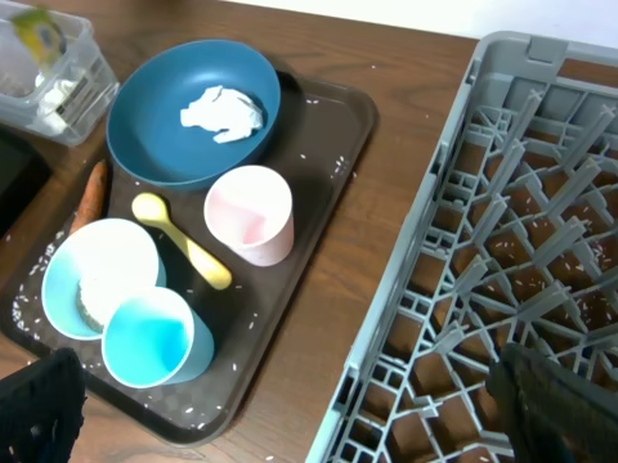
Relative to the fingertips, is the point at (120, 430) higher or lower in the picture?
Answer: lower
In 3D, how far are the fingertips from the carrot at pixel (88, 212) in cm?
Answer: 43.1 cm
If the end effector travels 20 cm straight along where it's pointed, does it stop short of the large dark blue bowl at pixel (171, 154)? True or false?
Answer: true
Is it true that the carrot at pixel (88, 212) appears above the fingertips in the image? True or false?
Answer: true
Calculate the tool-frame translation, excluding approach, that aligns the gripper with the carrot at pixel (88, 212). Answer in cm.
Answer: 21.7 cm left and 10.5 cm down
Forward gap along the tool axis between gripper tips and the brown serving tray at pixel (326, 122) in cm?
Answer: 41.7 cm
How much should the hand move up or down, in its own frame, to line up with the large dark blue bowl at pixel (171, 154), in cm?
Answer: 5.5 cm down
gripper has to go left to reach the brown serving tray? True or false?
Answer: false
